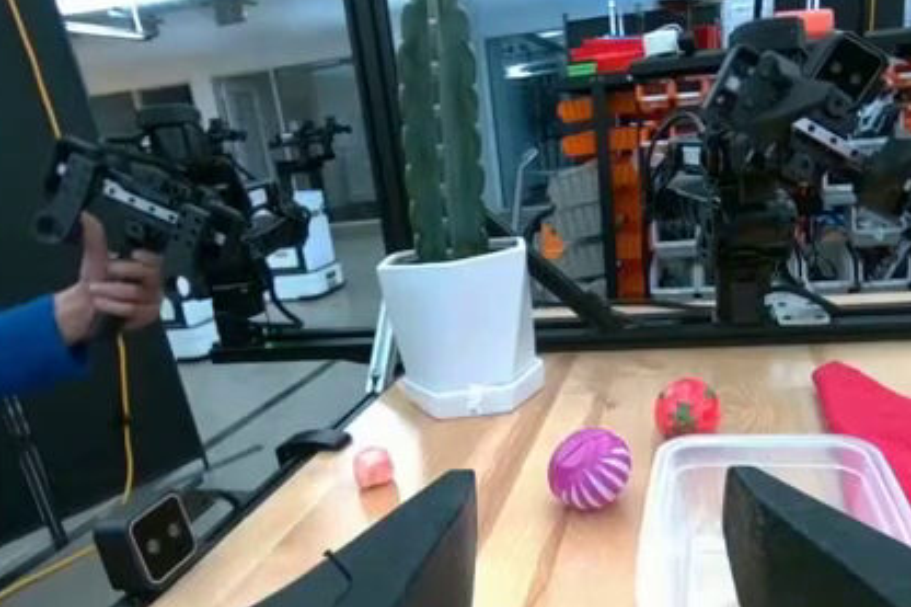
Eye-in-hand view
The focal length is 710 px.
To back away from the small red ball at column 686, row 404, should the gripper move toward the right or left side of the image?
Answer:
left
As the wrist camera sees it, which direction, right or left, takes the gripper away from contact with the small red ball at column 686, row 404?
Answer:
left
